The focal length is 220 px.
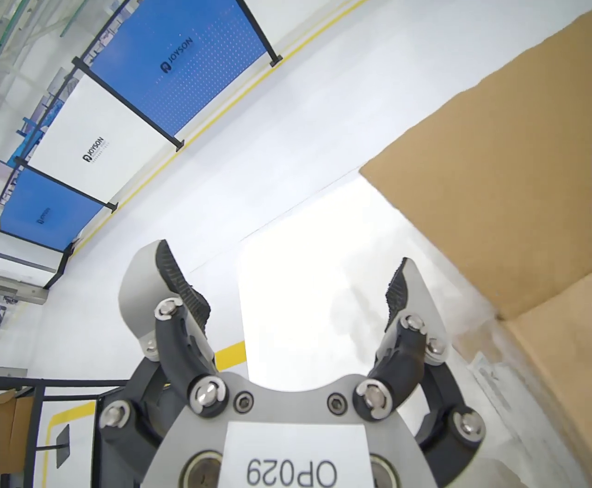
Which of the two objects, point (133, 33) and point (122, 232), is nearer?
point (133, 33)

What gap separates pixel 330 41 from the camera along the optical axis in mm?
1790

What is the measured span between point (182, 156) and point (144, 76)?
775 millimetres

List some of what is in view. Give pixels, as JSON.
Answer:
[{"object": "box", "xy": [504, 185]}]

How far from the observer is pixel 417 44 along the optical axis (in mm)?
1274

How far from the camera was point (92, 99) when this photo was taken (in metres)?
1.992

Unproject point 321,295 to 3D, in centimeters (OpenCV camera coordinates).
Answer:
(4.5, 6.1, 29.2)

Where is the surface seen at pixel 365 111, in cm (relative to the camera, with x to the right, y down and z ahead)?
(45.4, -80.4, 126.0)

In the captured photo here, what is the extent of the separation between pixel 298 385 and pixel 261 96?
2.370 metres

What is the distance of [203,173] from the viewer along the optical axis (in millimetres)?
1959

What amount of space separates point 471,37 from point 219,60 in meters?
2.006

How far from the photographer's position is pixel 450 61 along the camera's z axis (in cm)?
109.9

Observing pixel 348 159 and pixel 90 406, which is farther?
pixel 90 406

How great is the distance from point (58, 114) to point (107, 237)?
1.346 meters

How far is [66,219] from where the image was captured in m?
2.823

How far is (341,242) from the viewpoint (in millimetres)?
309

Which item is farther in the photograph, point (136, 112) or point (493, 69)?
point (136, 112)

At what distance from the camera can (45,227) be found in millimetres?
2788
